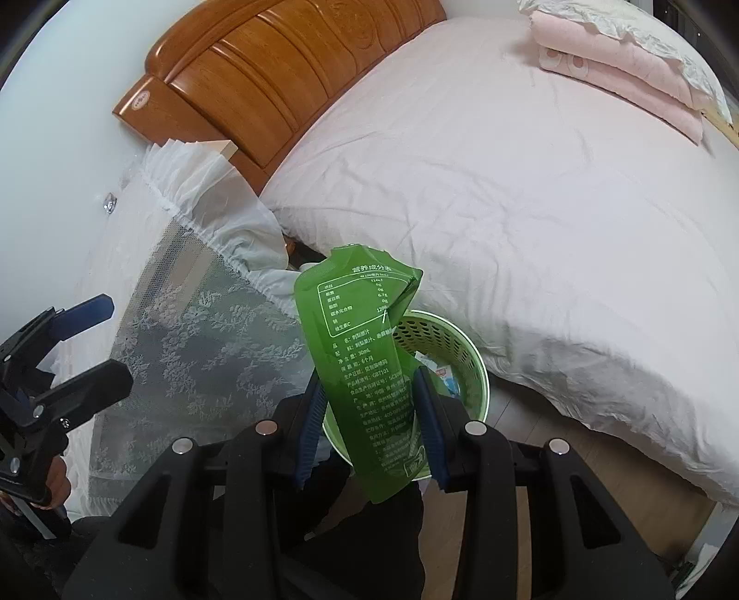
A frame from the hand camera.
Input: Does the camera see the surface at (516, 225) at a greater distance than the surface at (507, 98)? Yes or no?
Output: No
Input: is the camera less than 66cm away from the surface at (486, 206)
Yes or no?
Output: Yes
Input: depth of the surface at (564, 305)
I need it in cm. Round it. Reply in plain English.
Output: Seen from the camera, the surface at (564, 305) lies at a depth of 37cm.
